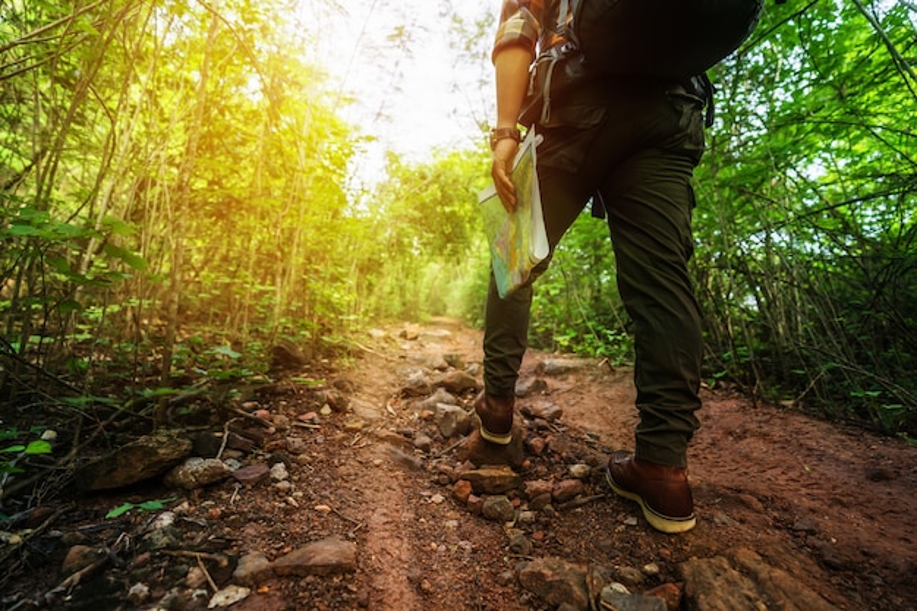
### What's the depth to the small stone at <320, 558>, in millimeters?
Its depth is about 909 mm.

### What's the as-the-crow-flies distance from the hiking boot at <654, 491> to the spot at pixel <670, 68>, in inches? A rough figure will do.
approx 38 in

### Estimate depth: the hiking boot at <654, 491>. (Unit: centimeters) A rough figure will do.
106 cm from the camera.

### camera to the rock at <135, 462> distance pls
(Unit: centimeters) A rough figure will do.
It's 108 cm away.

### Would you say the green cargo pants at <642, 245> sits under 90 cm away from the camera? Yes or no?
No.

